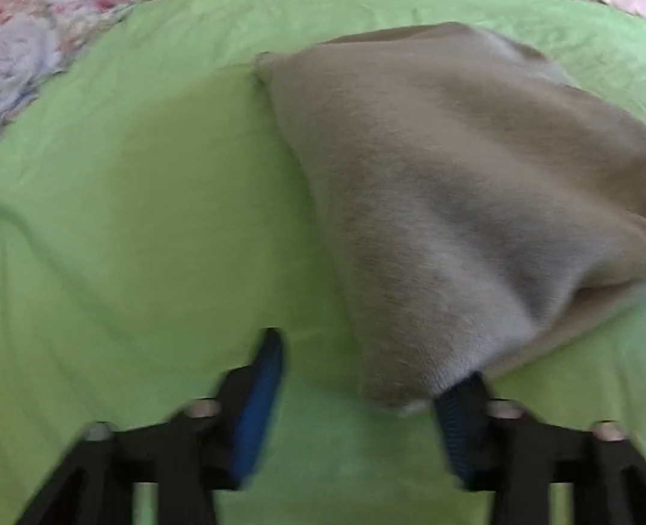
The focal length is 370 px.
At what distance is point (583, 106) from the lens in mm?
154

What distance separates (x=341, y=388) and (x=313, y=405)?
12 mm

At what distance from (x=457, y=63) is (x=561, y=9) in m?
0.546

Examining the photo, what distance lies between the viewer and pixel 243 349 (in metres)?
0.143

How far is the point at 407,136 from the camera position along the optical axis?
0.123 meters

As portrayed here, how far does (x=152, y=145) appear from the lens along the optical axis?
0.240 m

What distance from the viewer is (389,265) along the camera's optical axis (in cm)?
10.2

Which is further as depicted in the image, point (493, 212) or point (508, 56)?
point (508, 56)

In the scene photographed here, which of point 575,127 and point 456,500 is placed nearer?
point 456,500

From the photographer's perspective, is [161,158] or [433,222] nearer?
[433,222]

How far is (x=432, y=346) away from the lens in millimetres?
88

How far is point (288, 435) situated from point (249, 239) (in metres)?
0.093

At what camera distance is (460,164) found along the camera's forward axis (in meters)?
0.113

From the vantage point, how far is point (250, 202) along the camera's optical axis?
0.192m

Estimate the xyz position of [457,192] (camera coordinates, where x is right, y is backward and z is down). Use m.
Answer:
(0.041, -0.108, -0.022)

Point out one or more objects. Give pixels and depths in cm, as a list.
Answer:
- folded beige knit garment (469, 212): 10.6 cm
- green sheet (121, 224): 18.7 cm

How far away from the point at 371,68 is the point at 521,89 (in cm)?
7.7

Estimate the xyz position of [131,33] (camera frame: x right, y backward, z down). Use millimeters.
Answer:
(-275, -393, -311)
